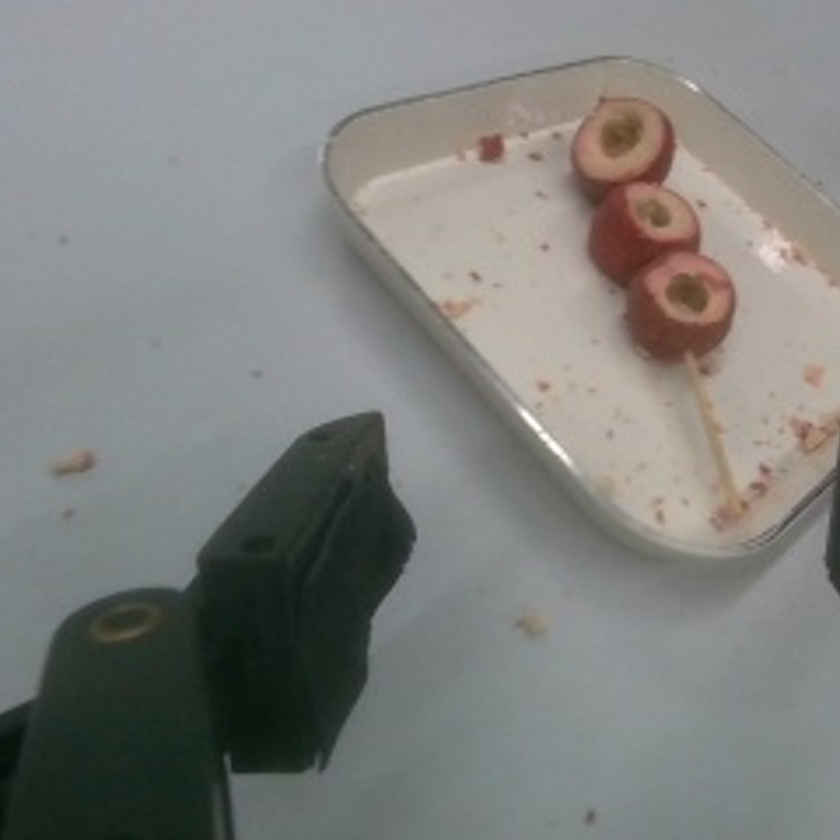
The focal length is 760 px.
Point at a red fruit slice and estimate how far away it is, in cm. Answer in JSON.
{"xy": [645, 222], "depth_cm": 21.7}
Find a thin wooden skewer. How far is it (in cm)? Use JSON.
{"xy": [691, 365], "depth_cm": 20.2}
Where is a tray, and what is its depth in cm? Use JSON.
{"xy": [467, 225], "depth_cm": 21.2}
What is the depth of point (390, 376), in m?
0.18
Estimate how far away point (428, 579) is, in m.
0.15
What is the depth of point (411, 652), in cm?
14.4
